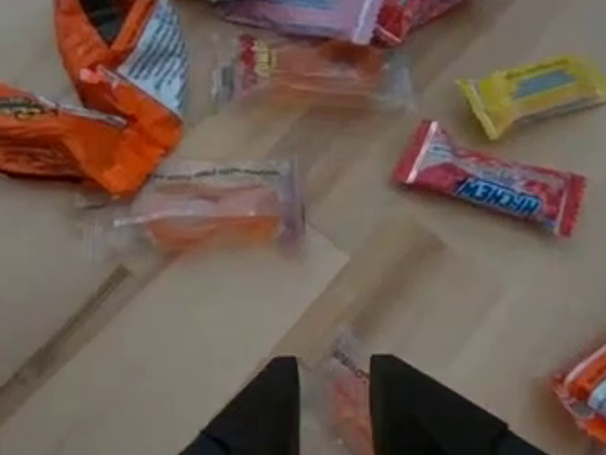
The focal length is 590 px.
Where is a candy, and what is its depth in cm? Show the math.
Location: (528, 193)
Edge pixels: (406, 148), (580, 206)
Apparent span = sqrt((580 - 406)^2 + (206 - 148)^2) = 183 px
Actual span: about 6.1 cm
Depth = focal length * actual span / apparent span = 590 * 6.1 / 183 = 19.7 cm
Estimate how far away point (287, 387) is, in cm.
9.0
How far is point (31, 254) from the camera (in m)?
0.185
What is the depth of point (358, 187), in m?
0.202
